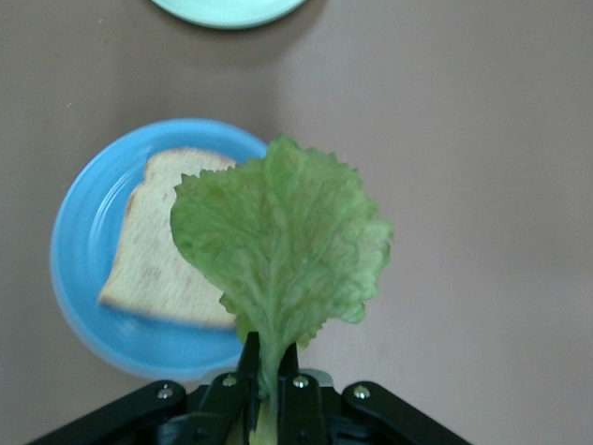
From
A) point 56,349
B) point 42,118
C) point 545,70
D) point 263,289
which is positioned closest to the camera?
point 263,289

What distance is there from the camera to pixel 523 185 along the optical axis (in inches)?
12.82

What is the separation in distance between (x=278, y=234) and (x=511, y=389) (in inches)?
10.89

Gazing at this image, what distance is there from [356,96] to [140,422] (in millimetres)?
304

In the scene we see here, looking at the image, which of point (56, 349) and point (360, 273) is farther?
point (56, 349)

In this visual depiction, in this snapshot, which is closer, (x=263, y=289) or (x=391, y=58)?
(x=263, y=289)

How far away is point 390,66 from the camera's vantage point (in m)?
0.337

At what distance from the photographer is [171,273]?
0.281 metres

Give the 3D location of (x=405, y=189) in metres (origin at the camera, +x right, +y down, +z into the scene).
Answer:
(0.096, -0.029, 0.320)

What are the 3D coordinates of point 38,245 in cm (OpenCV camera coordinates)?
(-21.2, 1.9, 29.6)

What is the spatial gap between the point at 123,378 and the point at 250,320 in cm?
20.0

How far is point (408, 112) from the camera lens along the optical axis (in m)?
0.331

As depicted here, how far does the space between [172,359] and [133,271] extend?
74 mm

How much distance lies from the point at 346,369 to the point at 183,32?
33.0 centimetres

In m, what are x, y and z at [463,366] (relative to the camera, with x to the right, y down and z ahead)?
(0.139, 0.121, 0.299)

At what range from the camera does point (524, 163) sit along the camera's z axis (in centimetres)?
32.9

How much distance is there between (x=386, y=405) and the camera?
4.08 inches

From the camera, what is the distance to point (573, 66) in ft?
1.137

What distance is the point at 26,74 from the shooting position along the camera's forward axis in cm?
31.8

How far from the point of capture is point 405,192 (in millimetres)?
319

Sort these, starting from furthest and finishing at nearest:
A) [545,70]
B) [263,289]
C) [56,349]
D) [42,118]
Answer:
[545,70] > [42,118] > [56,349] > [263,289]

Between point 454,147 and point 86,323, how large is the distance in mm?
340

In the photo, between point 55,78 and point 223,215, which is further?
point 55,78
